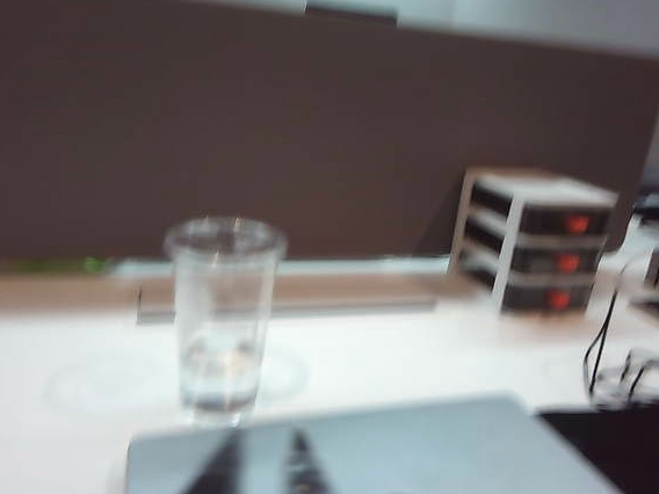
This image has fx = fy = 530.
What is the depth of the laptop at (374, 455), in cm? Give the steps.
True size ≈ 33.2 cm
Edges: (128, 455), (580, 455)
Size in pixels = 580 − 128 = 452 px
Depth = focal length × true size / size in pixels = 530 × 33.2 / 452 = 38.9 cm
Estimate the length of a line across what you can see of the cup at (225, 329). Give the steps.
True size ≈ 16.6 cm
Edges: (225, 217), (225, 419)
Size in pixels = 419 − 217 = 202 px
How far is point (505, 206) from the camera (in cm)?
70.0
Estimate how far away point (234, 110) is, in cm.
65.7
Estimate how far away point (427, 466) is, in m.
0.373
